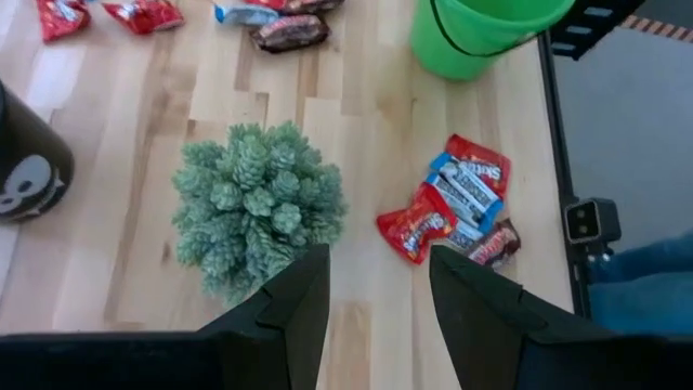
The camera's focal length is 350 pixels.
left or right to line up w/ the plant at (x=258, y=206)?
left
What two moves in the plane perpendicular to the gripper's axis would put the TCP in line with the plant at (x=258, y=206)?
0.075 metres left, 0.034 metres down
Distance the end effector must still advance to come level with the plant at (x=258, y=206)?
about 0.133 metres
